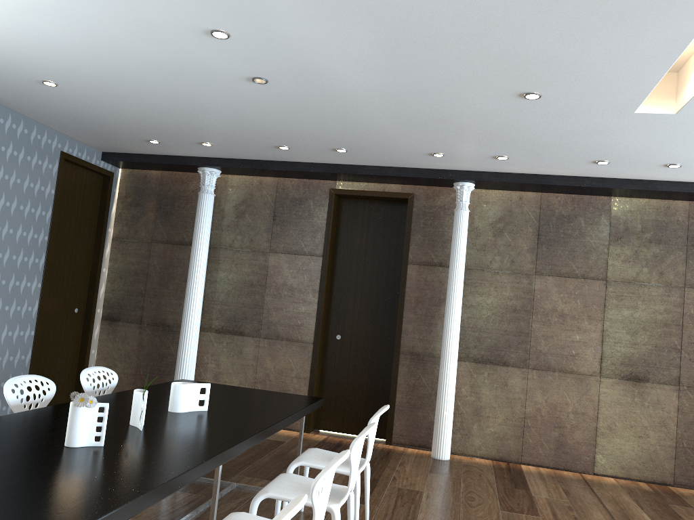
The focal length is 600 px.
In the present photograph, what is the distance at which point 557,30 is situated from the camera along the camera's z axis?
3157 millimetres

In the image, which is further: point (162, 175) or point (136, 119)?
point (162, 175)

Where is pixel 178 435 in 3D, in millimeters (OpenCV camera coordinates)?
(-834, 867, 2975)

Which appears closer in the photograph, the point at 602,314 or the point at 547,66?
the point at 547,66

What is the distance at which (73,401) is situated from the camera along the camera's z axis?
2.57 metres

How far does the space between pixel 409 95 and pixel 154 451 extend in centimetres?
292

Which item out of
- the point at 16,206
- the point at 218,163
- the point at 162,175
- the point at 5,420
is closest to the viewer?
the point at 5,420

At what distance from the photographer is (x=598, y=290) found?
632cm

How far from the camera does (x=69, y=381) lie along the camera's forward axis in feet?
23.1

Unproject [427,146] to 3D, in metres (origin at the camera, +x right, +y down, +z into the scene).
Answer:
(0.74, -1.05, 5.54)

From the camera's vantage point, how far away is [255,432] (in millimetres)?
3196

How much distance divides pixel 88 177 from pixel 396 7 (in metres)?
5.19

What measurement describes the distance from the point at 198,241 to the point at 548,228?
3903mm

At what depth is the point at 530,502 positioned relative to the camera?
16.3ft

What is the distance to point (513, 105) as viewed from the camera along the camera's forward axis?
14.1 ft

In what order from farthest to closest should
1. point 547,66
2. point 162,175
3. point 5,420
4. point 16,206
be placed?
point 162,175
point 16,206
point 547,66
point 5,420

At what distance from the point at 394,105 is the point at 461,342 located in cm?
300

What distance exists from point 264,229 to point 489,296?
270 centimetres

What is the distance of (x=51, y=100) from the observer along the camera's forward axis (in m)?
5.30

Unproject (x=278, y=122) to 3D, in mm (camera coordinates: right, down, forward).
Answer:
(-604, -1206, 5279)

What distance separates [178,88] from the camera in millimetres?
4646

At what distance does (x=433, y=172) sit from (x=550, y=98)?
7.59 ft

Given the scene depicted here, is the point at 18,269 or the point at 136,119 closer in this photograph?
the point at 136,119
